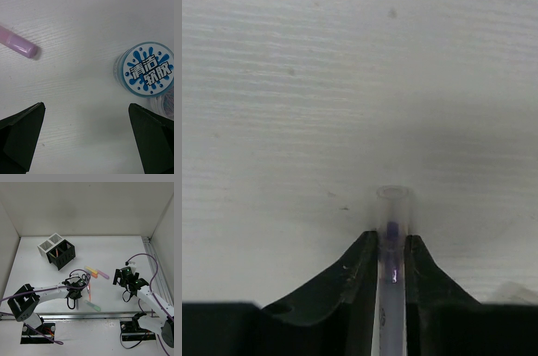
From where the camera stands, is the slim purple pen at [393, 207] or pixel [279, 303] closer?
(a) pixel [279, 303]
(b) the slim purple pen at [393, 207]
Answer: (a)
What's the depth to pixel [317, 289]?
(a) 13.3 centimetres
(b) 8.7 centimetres
Answer: (b)
Would you say pixel [240, 119] sits under 20 centimetres away from the camera?
(a) Yes
(b) No
Answer: (a)
What distance separates pixel [317, 289] from the slim purple pen at [393, 207]?
(a) 14.0 centimetres
(b) 6.4 centimetres
(c) 30.6 centimetres
Answer: (b)
Where along the depth axis is pixel [505, 250], counting from the camera?
(a) 15.3 centimetres
(b) 29.4 centimetres
(c) 56.7 centimetres
Answer: (a)
For pixel [309, 223] and pixel [300, 5], which is farther from the camera?
(a) pixel [309, 223]
(b) pixel [300, 5]
Answer: (a)
